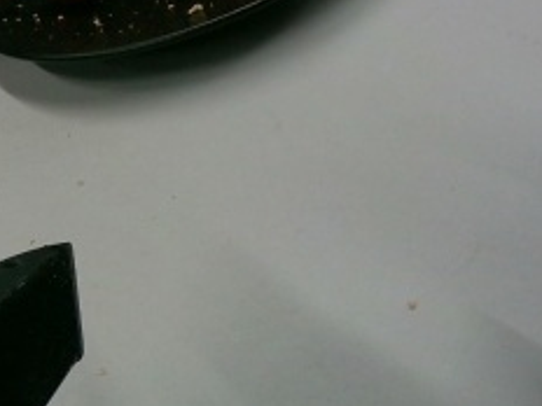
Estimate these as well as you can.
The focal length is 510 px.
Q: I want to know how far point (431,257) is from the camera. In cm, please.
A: 12.8 centimetres
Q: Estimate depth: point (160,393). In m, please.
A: 0.123 metres
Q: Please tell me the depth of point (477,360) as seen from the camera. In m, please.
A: 0.111 metres
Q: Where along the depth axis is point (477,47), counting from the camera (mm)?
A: 171 millimetres
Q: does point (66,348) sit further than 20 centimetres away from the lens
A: No
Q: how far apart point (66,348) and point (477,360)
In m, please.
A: 0.085 metres
